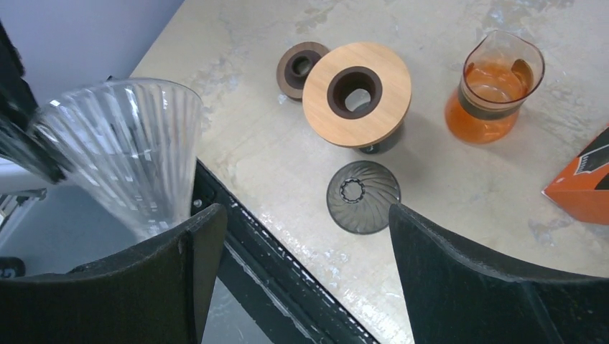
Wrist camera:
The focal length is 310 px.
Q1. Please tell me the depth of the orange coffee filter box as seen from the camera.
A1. It's roughly 31.7 centimeters from the lens.

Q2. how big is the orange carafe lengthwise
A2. Maybe 14.2 centimeters.

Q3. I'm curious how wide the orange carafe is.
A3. Somewhere near 6.5 centimeters.

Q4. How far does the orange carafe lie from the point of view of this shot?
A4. Close to 34.4 centimeters.

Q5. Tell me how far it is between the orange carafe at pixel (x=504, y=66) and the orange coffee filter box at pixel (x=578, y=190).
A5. Estimated: 15.2 centimeters.

